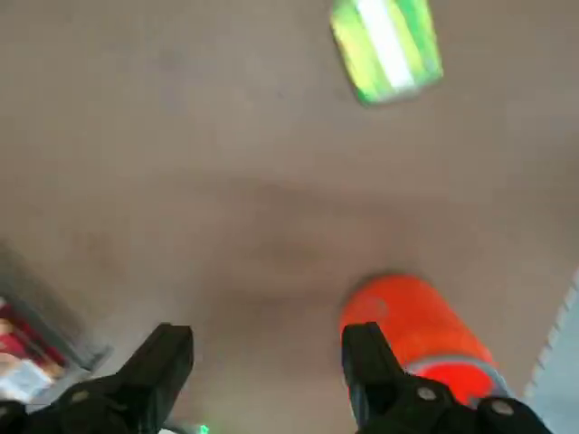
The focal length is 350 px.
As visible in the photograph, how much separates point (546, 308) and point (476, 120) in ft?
1.165

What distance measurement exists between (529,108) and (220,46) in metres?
0.456

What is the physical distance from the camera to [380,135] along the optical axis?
51.5 centimetres

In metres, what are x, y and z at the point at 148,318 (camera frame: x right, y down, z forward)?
(-0.241, 0.165, 0.585)

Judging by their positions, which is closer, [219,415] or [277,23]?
[277,23]

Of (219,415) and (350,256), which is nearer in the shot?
(350,256)

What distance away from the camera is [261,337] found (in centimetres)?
59.9

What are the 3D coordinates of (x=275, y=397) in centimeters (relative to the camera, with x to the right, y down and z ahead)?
(-3.1, 32.1, 63.3)

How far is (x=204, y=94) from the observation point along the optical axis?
0.494 meters

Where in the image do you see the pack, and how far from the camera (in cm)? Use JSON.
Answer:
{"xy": [386, 50], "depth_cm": 43.2}

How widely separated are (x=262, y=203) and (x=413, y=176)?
9.22 inches

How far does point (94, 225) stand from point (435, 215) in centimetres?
53.3

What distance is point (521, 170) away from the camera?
53.4 centimetres

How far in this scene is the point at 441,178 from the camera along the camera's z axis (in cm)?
53.4

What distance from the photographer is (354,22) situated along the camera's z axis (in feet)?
1.418

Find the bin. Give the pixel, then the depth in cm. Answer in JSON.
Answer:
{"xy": [418, 335], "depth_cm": 41.2}

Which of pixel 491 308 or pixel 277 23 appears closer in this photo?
pixel 277 23

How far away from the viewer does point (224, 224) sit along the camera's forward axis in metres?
0.545

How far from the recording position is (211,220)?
542 mm
